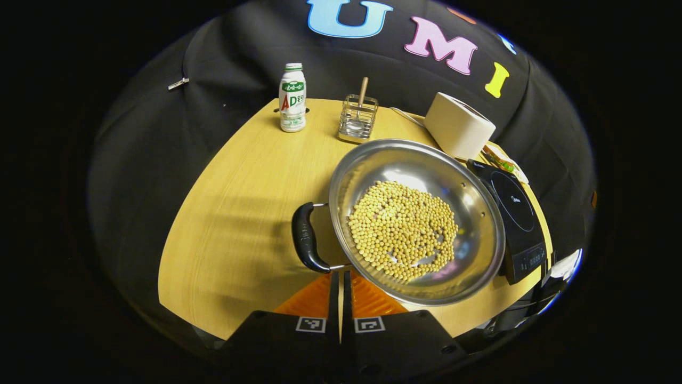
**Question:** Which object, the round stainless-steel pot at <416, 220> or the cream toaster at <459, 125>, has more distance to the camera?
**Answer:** cream toaster

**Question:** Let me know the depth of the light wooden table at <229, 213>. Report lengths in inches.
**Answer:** 8.8

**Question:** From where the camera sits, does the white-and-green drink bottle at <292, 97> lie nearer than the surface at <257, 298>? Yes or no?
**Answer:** no

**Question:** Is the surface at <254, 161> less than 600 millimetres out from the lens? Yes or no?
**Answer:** yes

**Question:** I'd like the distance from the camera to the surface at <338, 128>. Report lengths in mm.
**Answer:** 420

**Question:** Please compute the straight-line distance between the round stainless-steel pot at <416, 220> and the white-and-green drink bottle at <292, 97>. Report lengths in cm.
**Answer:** 36.4

